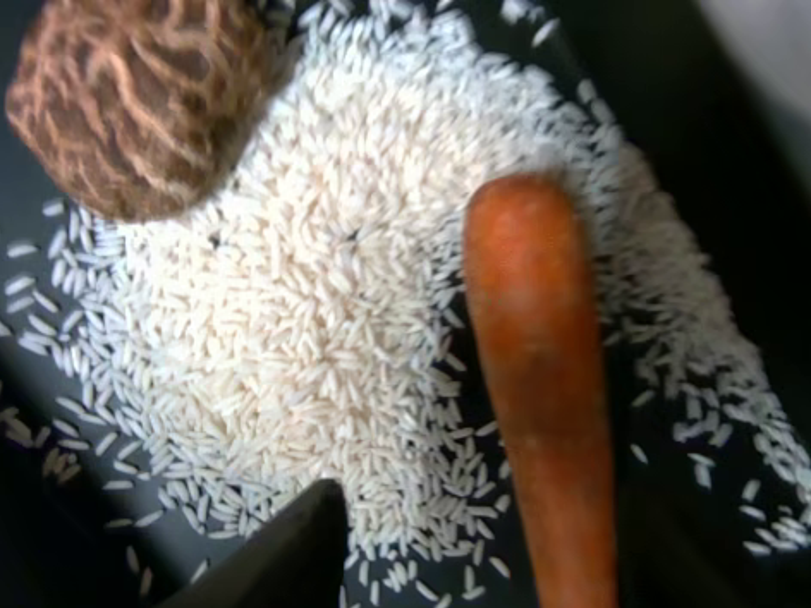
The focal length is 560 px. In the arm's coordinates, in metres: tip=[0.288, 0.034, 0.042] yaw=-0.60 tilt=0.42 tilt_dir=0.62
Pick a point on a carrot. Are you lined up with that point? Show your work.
Carrot: at (528, 263)
Where the gripper would land: (452, 429)
Error right in the picture ≈ 0.012 m
Error up in the picture ≈ 0.042 m
Picture right, in the arm's axes = (cos(yaw), sin(yaw)) = (cos(-0.60), sin(-0.60)) = (0.825, -0.565)
Picture up, in the arm's axes = (-sin(yaw), cos(yaw)) = (0.565, 0.825)
Move = error right × picture right + error up × picture up = 0.012 × (0.825, -0.565) + 0.042 × (0.565, 0.825) = (0.034, 0.028) m
Target = tip + move = (0.288, 0.034) + (0.034, 0.028) = (0.322, 0.062) m
Distance to move = √(0.034² + 0.028²) = 0.044 m
Lined up (within 0.02 m)? 0.044 ≥ 0.02, so no
